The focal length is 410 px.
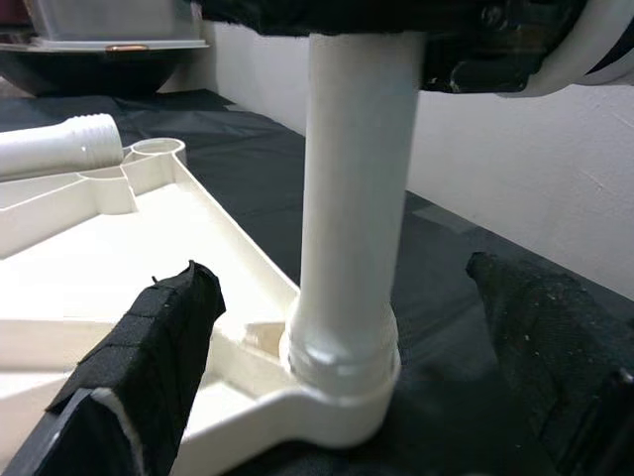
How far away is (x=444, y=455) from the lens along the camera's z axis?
18.8cm

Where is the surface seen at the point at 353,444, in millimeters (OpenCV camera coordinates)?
(16, 98, 187)

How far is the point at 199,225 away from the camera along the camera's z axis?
1.157ft

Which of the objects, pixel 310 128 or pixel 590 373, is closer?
pixel 590 373

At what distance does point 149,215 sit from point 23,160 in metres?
0.13

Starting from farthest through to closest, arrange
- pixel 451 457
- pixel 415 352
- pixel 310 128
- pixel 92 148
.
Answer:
pixel 92 148 → pixel 415 352 → pixel 451 457 → pixel 310 128

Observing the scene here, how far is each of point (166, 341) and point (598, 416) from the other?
7.2cm

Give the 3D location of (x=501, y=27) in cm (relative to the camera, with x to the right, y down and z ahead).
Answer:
(4.4, -5.0, 9.7)

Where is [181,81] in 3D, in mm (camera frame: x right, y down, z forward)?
(-293, -326, 859)

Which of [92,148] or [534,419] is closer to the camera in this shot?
[534,419]

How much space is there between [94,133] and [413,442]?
38.3cm

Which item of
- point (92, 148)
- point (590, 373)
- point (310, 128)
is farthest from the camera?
point (92, 148)

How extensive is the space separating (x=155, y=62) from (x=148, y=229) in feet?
1.82

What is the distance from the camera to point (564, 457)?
68 millimetres

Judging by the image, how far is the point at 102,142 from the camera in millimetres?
390

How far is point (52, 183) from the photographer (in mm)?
351

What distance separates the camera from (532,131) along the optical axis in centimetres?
37.2

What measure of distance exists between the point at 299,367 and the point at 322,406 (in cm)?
1.9

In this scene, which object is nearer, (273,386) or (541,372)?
(541,372)

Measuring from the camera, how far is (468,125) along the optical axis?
1.371 ft

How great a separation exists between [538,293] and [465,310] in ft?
0.70

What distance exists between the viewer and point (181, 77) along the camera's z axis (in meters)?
0.86

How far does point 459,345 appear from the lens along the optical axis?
251mm
